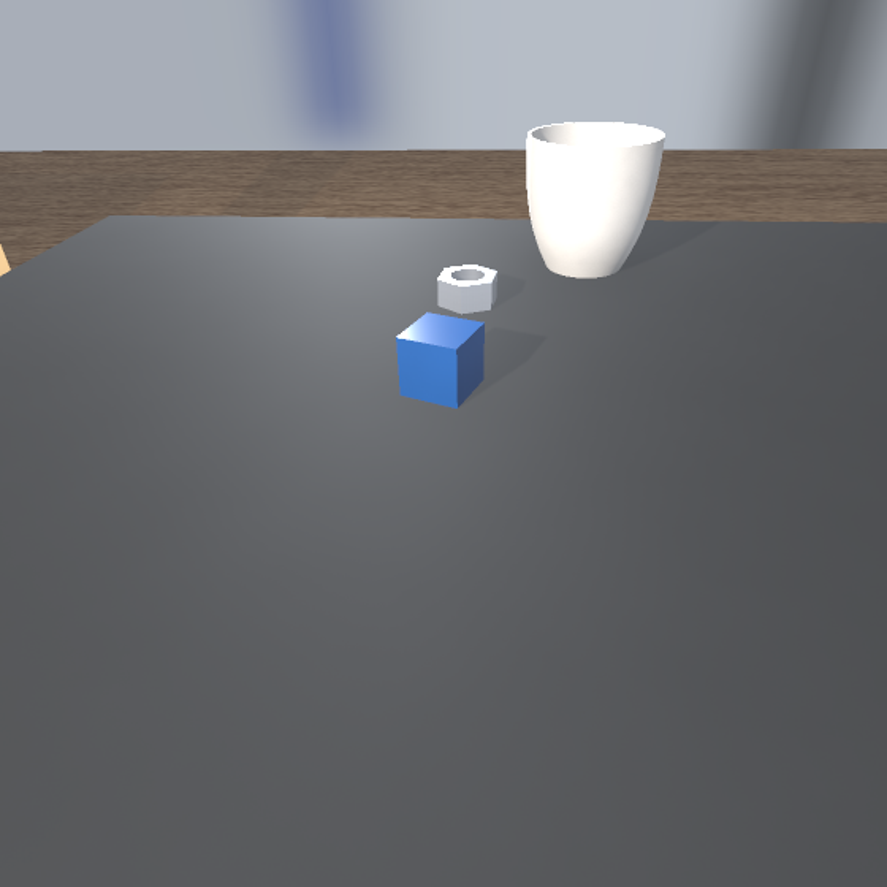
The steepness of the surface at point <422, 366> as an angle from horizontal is 90 deg.
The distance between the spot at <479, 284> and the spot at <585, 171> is 4.1 inches.
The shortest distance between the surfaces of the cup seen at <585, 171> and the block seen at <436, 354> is 6.3 inches.
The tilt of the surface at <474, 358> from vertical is 0 deg.
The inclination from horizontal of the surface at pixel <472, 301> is 90 deg.
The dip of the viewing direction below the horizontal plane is 34 deg.
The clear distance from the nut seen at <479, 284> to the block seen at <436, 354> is 3.2 inches.
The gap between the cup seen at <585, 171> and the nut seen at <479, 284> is 2.2 inches.
